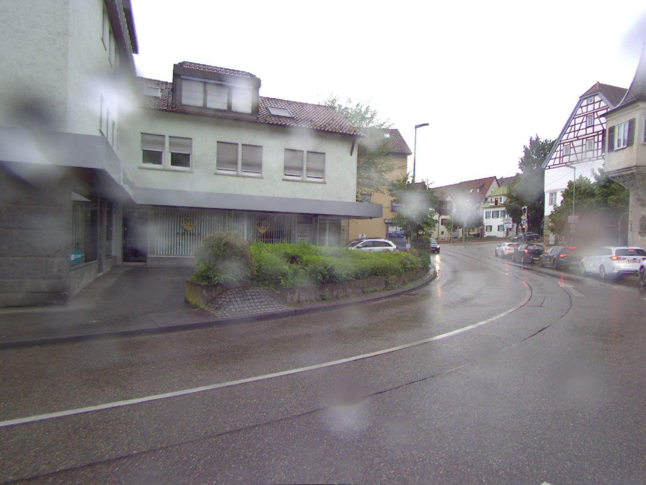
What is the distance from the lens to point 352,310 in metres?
12.2

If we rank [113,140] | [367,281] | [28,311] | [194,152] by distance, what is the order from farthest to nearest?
[194,152], [113,140], [367,281], [28,311]

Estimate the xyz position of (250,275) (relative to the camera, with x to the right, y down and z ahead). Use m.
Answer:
(-1.84, 0.80, 9.97)

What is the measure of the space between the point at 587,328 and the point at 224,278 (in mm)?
7482

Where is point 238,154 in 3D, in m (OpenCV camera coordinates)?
(-4.04, -4.00, 18.95)

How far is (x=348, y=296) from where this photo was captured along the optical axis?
39.1ft

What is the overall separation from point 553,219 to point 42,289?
47.4 meters

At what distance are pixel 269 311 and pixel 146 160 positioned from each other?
38.2 ft

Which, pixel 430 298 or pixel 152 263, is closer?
pixel 430 298

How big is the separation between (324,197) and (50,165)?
41.4 ft

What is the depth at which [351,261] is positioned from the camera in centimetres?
1250

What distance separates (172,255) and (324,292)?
31.7ft

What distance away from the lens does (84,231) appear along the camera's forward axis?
57.4 ft

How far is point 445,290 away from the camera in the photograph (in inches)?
514

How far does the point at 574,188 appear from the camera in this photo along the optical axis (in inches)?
1651

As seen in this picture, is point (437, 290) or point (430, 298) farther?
point (437, 290)

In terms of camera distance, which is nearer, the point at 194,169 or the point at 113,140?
the point at 113,140

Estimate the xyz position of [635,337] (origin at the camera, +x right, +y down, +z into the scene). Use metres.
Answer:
(5.16, 1.50, 6.62)

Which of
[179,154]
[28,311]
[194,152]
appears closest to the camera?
[28,311]

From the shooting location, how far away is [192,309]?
900 centimetres

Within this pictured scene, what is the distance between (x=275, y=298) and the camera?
32.4 feet

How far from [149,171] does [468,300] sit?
14117 mm

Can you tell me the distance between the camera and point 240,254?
9.71m
